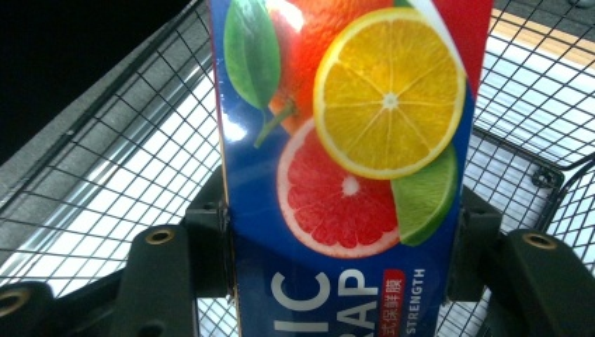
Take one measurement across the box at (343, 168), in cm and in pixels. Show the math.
True span ≈ 4.6 cm
Edges: (225, 168), (462, 168)
Span in the image = 462 − 225 = 237 px
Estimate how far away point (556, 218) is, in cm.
22.4
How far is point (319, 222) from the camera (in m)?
0.06
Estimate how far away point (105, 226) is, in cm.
27.4
